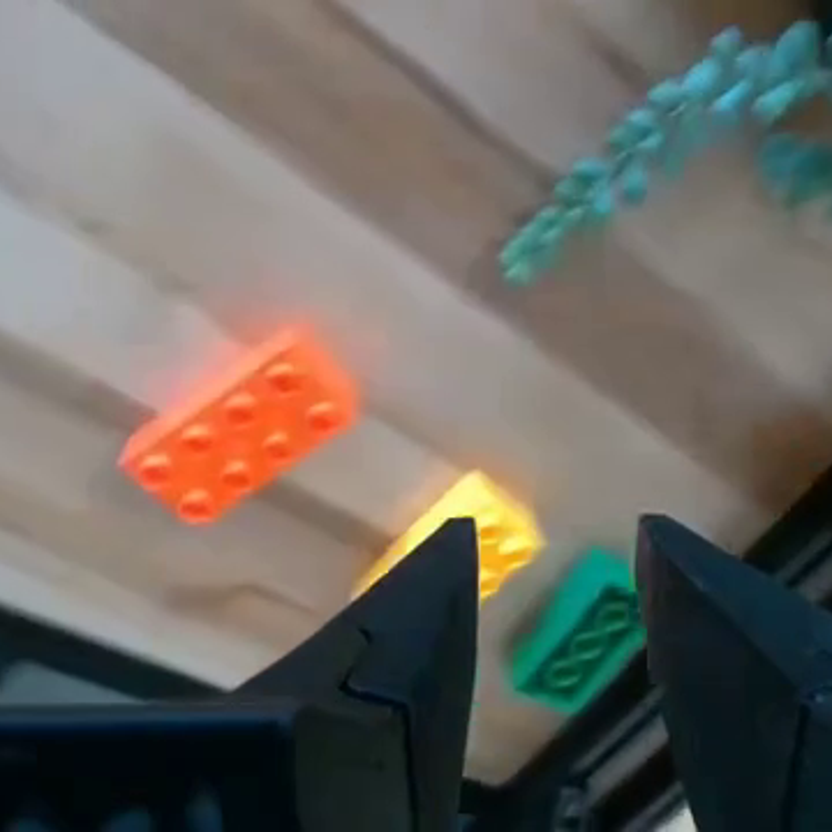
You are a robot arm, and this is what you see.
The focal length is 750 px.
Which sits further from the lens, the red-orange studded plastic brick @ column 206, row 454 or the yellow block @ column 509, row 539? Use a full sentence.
Between the yellow block @ column 509, row 539 and the red-orange studded plastic brick @ column 206, row 454, the greater distance from the camera belongs to the yellow block.
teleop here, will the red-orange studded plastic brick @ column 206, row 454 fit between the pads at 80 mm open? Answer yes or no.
yes
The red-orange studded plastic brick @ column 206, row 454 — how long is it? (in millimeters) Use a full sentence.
Lengthwise, the red-orange studded plastic brick @ column 206, row 454 comes in at around 66 mm.
